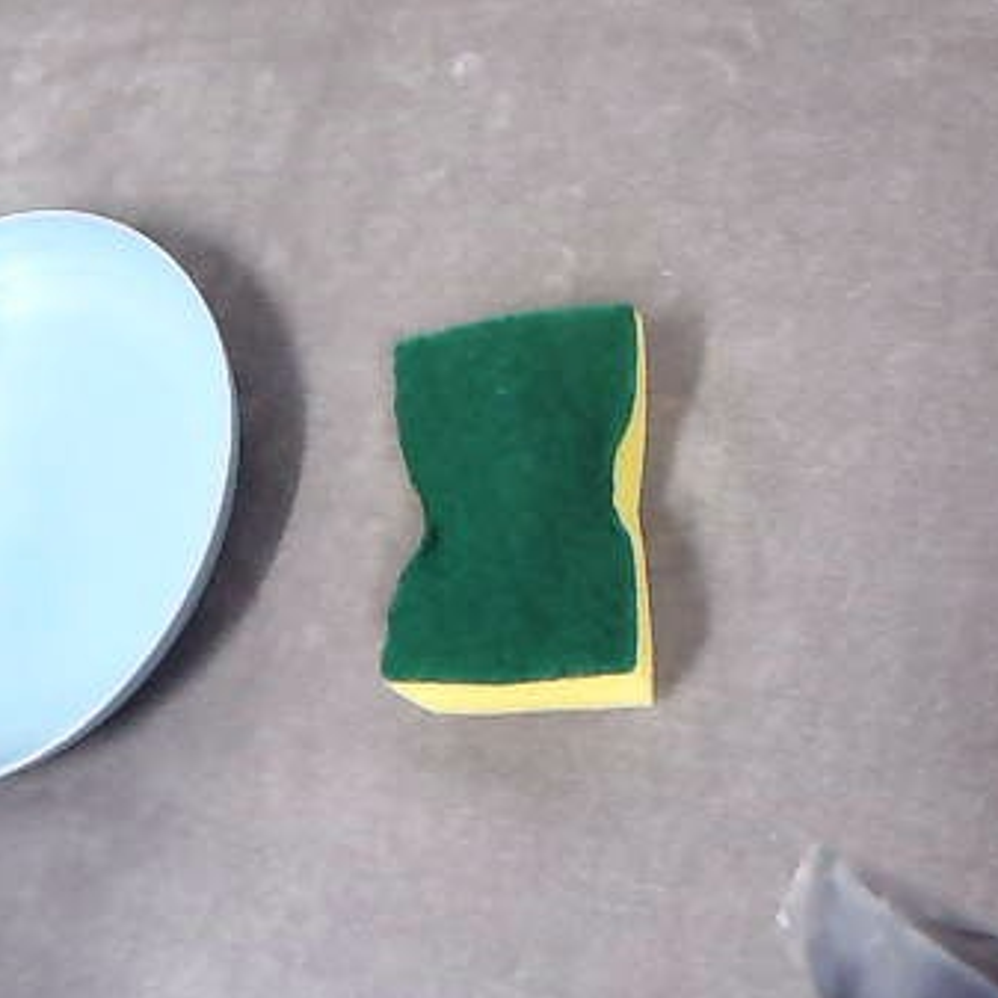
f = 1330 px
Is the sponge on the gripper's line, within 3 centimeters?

No

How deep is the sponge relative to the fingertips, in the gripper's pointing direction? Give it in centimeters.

19.6

